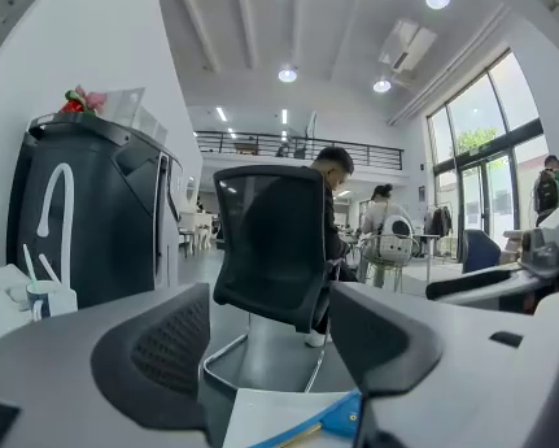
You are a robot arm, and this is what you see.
Operator: Under 40 ft from the camera, the spot at (379, 55)?
A: Yes
B: No
Robot: A: Yes
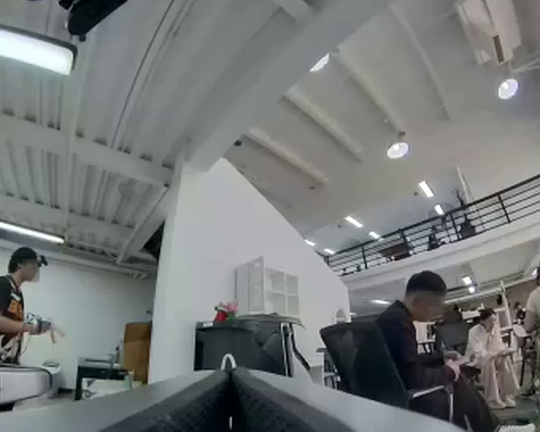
Operator: Under 3 ft from the camera, the spot at (229, 102)?
A: No
B: Yes
Robot: A: No
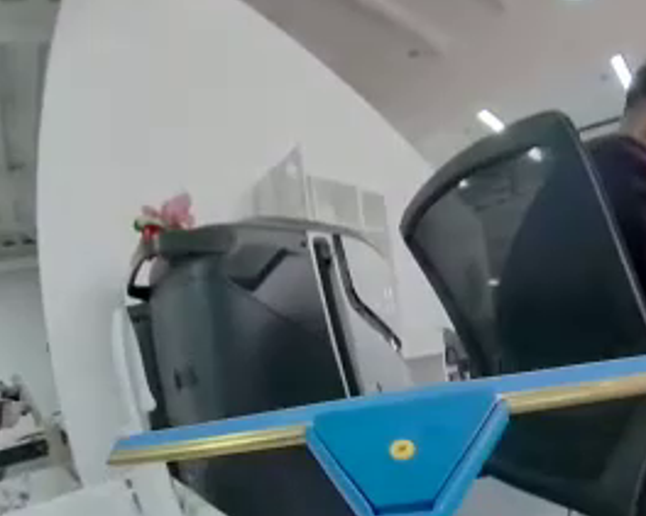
Operator: Under 1.5 ft from the camera, the spot at (363, 346)?
A: Yes
B: No
Robot: B: No
